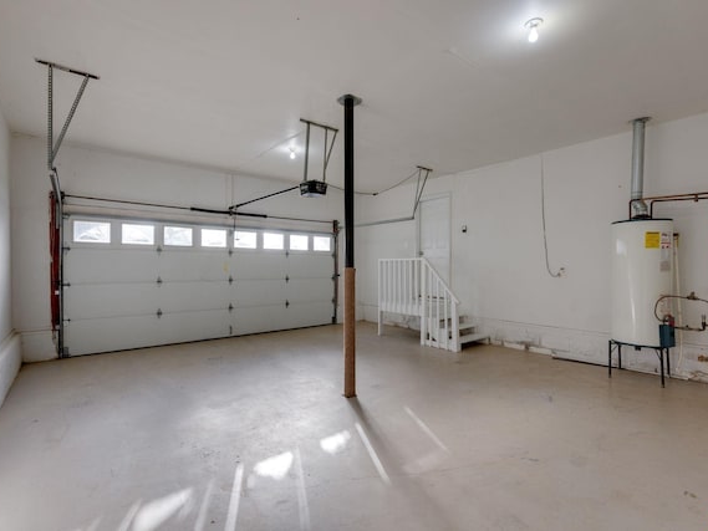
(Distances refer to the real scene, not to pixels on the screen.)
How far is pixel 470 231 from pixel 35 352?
682 centimetres

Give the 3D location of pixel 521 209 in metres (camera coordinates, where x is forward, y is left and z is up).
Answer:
(5.44, -2.66, 0.89)

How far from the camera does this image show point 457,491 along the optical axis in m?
1.99

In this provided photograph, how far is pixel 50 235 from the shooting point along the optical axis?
492 cm

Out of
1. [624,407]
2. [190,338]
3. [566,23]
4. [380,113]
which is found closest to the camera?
[566,23]

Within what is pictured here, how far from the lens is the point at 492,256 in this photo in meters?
5.85

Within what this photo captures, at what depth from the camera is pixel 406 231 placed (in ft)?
24.3

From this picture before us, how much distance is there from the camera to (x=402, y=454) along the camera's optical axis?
241 centimetres

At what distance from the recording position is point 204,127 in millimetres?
4341

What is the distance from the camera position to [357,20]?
7.94 feet

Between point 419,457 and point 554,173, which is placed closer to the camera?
point 419,457

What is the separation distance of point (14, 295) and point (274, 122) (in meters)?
4.16

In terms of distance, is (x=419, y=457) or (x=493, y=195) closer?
(x=419, y=457)

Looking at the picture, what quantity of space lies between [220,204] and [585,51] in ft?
18.7

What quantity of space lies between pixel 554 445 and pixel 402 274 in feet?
13.5

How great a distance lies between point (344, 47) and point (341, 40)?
87 millimetres

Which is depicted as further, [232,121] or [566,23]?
[232,121]

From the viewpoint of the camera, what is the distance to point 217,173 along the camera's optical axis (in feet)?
20.9

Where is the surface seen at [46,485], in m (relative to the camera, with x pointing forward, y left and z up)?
(2.10, 1.84, -1.32)

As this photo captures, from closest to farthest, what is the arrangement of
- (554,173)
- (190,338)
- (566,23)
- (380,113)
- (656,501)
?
(656,501), (566,23), (380,113), (554,173), (190,338)

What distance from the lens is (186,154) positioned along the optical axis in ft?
17.8

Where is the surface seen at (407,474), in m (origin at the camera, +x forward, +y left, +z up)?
(2.17, -0.34, -1.31)

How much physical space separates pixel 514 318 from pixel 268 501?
4754 millimetres
